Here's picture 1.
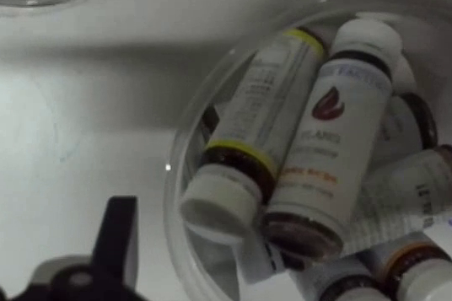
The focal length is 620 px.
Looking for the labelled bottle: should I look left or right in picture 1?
right

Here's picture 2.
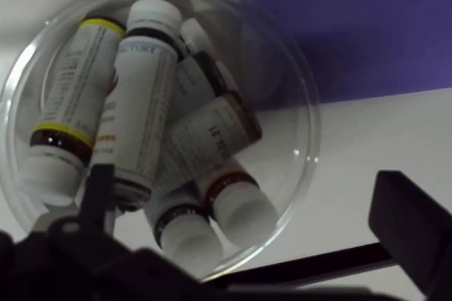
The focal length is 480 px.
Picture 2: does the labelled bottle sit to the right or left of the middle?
left

